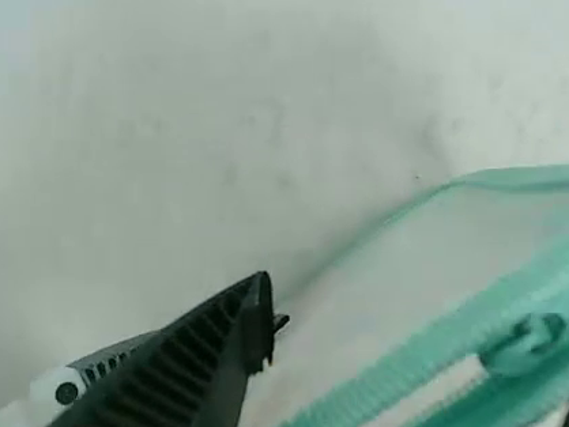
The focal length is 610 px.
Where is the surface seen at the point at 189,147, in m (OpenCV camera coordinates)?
(-0.049, -0.034, 0.316)

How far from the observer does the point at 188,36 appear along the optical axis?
0.321 m

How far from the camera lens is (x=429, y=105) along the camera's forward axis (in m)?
0.291

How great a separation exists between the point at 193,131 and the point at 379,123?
3.73 inches

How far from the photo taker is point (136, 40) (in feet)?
1.073

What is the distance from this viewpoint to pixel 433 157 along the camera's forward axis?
0.289m

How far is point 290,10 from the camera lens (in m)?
0.310

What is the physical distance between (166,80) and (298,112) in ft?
0.239

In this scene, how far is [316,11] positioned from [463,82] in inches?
3.21

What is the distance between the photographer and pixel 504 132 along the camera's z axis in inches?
11.13

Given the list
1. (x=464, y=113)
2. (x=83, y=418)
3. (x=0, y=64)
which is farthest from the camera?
(x=0, y=64)

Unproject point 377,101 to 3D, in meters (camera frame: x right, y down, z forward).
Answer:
(0.046, -0.055, 0.297)

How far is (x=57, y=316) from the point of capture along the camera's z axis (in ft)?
1.069

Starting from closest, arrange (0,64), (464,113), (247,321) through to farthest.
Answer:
(247,321) < (464,113) < (0,64)

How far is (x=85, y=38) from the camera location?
0.334 m

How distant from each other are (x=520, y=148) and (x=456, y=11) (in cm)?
7.3

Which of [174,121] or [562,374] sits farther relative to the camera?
[174,121]

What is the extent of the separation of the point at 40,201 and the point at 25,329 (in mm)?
68

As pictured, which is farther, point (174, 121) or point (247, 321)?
point (174, 121)

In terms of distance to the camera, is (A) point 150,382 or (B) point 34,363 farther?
(B) point 34,363

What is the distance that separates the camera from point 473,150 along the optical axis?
0.936 ft

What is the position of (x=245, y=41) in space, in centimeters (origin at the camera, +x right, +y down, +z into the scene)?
(-2.0, -8.8, 31.4)

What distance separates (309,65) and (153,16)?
0.090 m
